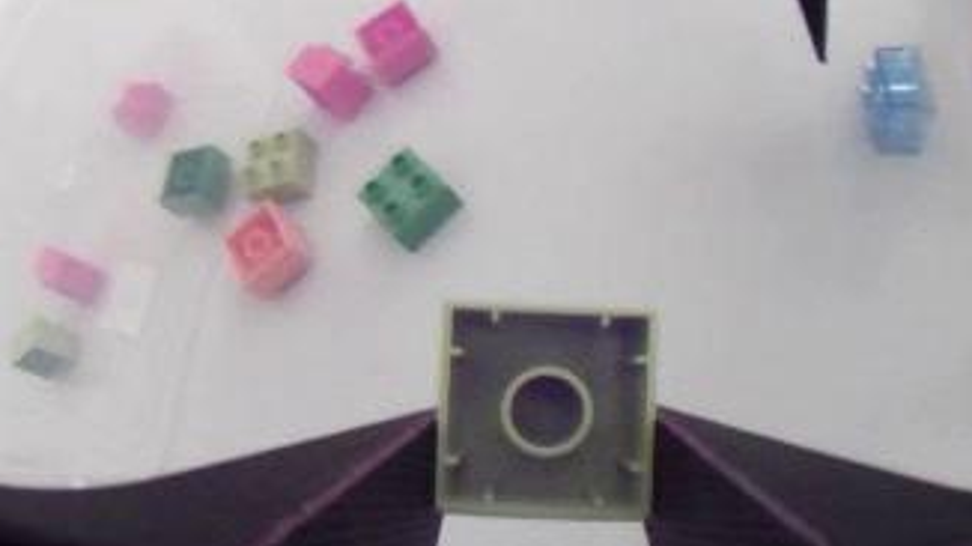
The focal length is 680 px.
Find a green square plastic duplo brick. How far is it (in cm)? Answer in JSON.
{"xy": [406, 198], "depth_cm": 27.8}
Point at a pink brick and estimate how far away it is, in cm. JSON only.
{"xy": [266, 249], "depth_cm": 28.9}
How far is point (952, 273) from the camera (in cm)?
22.2
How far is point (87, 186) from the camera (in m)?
0.24
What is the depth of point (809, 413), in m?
0.22
